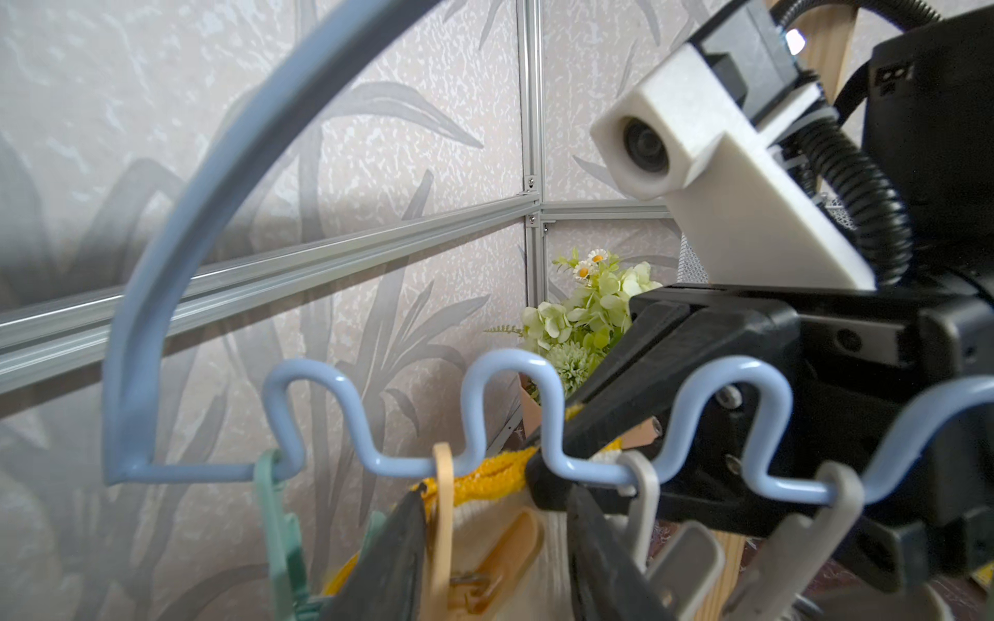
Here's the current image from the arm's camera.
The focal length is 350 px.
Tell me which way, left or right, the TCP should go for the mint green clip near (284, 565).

Left.

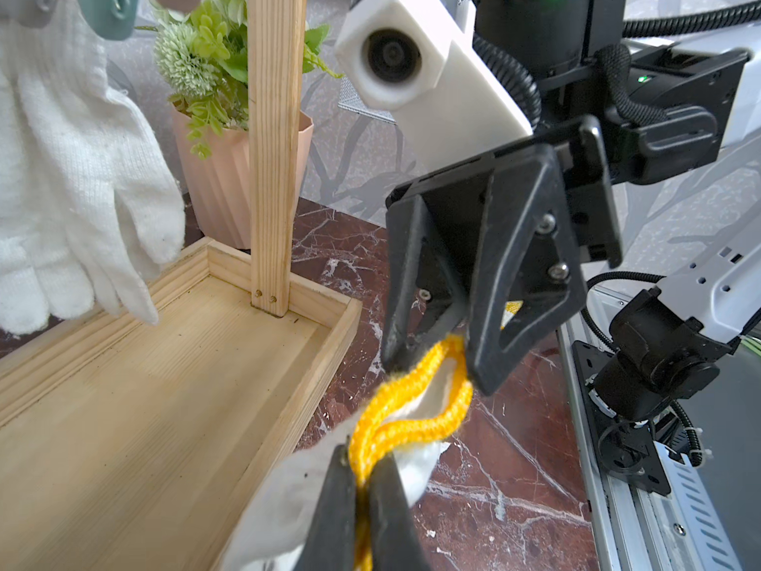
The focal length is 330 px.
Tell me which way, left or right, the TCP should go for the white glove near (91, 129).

Left.

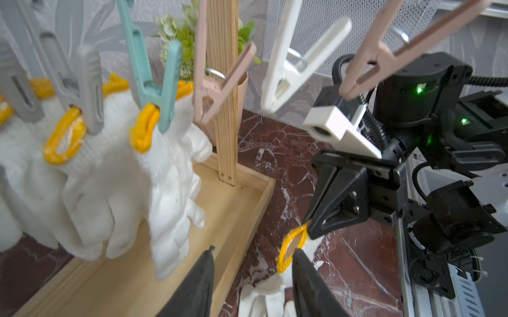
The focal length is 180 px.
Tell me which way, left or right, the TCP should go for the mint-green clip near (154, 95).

Left.

